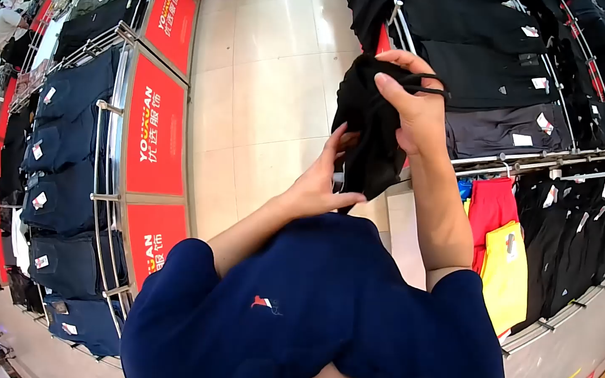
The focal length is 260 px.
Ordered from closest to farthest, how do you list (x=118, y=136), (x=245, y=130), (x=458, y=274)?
(x=458, y=274), (x=118, y=136), (x=245, y=130)

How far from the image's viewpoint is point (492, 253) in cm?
57.4

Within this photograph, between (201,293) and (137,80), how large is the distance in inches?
43.90

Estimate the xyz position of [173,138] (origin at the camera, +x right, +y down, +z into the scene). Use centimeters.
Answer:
(-73.6, -28.8, 132.1)

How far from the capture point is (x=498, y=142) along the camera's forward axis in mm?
675

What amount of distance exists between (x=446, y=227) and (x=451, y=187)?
0.062 meters

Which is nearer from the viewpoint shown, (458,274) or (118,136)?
(458,274)

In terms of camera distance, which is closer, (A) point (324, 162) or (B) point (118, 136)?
(A) point (324, 162)

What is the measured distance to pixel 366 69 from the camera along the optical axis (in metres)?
0.260

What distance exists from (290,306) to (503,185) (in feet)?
2.181

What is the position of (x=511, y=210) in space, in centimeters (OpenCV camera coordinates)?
(63.2, 6.6, 59.3)

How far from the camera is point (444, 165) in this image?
0.284 meters

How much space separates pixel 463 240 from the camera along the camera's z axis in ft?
1.085

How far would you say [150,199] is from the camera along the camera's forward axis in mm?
1054

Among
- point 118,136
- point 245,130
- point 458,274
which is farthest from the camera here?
point 245,130

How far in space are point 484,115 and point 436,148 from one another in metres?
0.668

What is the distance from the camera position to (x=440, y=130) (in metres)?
0.264

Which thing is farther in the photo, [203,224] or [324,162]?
[203,224]

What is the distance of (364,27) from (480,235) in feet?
3.082

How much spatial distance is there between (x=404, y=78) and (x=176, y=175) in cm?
133.7

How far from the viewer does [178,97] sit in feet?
4.319

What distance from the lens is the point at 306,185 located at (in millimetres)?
391

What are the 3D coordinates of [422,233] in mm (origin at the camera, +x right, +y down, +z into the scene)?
(184, 68, 364)
